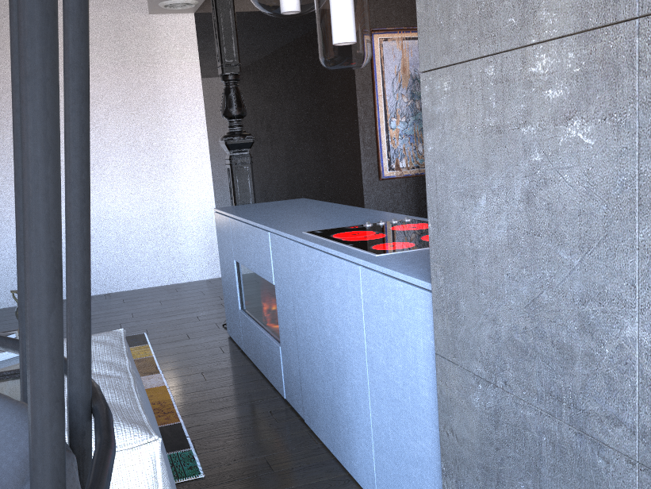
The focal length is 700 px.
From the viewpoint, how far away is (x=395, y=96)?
704 centimetres

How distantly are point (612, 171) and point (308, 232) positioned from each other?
6.14ft

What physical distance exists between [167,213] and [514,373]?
17.8ft

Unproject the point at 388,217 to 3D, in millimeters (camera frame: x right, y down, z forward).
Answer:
(288, -123, 3204)

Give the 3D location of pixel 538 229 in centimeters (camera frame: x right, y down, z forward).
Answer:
(38, -3, 128)

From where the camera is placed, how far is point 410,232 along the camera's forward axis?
2620 millimetres

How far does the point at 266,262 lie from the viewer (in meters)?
3.33

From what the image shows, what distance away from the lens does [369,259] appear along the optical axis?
2.14 m

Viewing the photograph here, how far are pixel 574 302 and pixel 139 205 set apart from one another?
562 cm

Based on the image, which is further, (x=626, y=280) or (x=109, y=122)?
(x=109, y=122)

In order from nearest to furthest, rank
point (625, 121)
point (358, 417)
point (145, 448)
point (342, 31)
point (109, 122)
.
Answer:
point (625, 121) < point (145, 448) < point (358, 417) < point (342, 31) < point (109, 122)

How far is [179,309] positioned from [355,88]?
2896 millimetres

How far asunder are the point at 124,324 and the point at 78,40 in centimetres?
505

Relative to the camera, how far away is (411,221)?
9.64 feet

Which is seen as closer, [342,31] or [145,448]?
[145,448]

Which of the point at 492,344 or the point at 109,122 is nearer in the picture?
the point at 492,344

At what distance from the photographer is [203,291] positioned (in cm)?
610

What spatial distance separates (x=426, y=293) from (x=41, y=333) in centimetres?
157

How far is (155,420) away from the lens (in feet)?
6.25

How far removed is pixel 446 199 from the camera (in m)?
1.59

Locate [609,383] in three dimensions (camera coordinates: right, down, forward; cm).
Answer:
(46, 23, 114)

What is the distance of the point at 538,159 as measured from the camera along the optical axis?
1.25 m

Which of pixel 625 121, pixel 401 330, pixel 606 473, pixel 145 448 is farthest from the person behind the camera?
pixel 401 330
